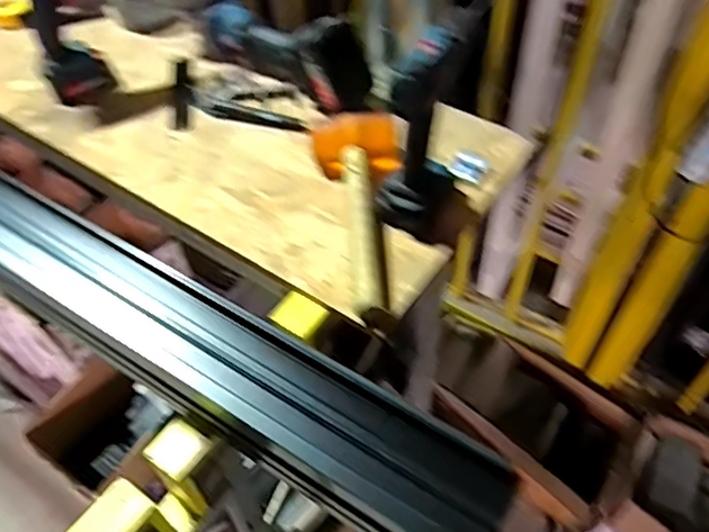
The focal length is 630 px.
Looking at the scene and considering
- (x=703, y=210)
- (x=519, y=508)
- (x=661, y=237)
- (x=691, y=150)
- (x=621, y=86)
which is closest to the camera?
(x=691, y=150)

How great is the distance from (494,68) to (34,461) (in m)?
1.053

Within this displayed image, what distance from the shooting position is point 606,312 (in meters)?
1.277

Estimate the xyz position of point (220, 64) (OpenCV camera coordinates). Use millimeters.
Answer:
(-205, -308, 957)

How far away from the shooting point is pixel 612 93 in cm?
123.5

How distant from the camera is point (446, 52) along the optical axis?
585 mm

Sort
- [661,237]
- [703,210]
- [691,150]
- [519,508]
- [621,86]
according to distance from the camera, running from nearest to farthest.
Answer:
1. [691,150]
2. [703,210]
3. [661,237]
4. [621,86]
5. [519,508]

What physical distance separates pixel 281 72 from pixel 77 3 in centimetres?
40.4

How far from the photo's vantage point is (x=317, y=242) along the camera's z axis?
720mm

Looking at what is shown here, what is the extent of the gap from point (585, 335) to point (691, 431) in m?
0.295

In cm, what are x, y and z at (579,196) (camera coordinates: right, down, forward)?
(48.6, -15.1, 135.7)

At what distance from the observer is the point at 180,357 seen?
0.914m

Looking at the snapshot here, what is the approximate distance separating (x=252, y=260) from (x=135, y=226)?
0.725 metres

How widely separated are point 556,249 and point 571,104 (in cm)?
33.4

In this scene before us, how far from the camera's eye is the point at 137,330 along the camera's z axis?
3.032ft

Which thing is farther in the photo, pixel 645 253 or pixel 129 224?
pixel 129 224

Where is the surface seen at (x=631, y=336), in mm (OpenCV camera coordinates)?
(555, 142, 1258)

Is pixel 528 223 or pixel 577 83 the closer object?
pixel 577 83

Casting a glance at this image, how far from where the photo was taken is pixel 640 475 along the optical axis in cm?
126.9

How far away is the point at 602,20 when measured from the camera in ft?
3.821

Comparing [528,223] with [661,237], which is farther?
[528,223]

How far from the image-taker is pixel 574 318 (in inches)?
53.94

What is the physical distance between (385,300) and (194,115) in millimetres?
424
